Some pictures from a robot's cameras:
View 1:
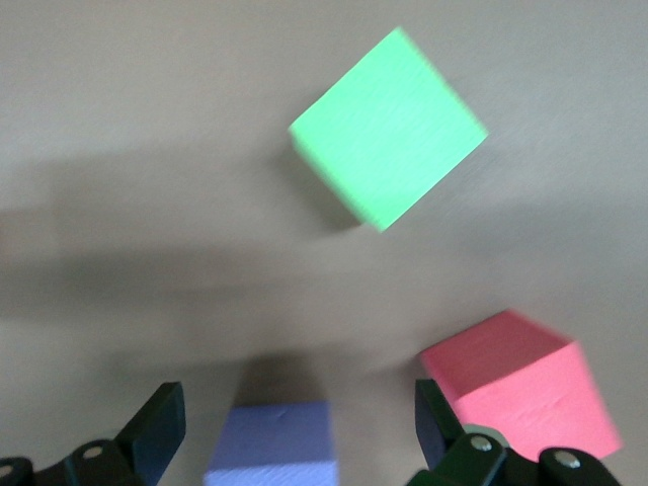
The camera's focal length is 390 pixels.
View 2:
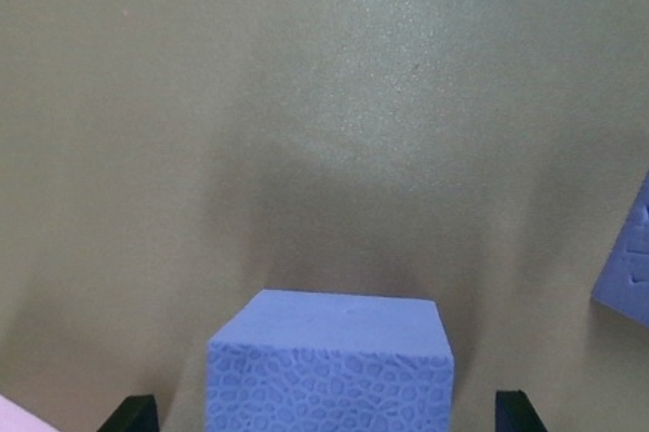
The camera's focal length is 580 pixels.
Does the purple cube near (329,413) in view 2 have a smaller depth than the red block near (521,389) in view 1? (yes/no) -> yes
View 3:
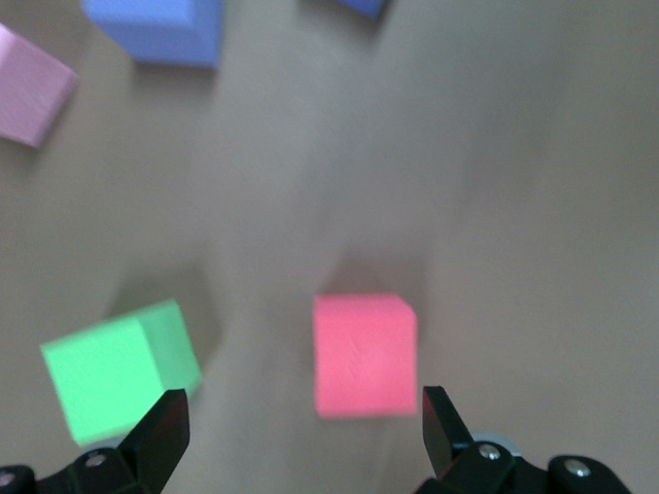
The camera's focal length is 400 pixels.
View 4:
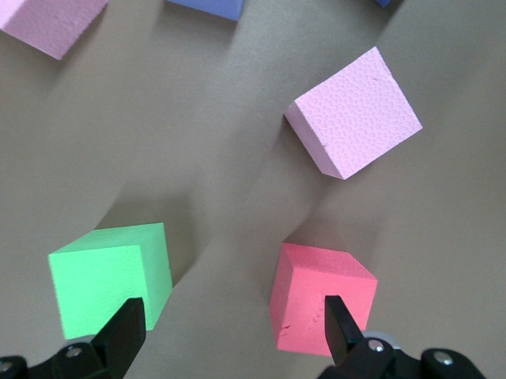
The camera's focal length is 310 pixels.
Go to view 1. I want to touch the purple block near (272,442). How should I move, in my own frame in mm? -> 16 mm to the left, 44 mm down, 29 mm forward
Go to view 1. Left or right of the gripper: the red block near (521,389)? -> right
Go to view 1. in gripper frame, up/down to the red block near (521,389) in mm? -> 10 mm down
